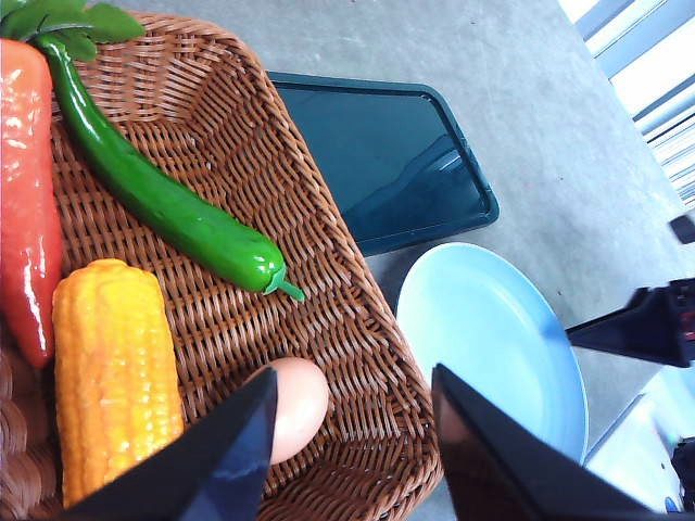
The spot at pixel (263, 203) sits 12.1 in from the camera.
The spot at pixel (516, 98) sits 26.2 in from the camera.
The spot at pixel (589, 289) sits 22.0 in from the camera.
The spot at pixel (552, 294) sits 20.0 in from the camera.
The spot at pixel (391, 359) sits 11.0 in from the camera.
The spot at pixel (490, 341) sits 16.5 in from the camera.
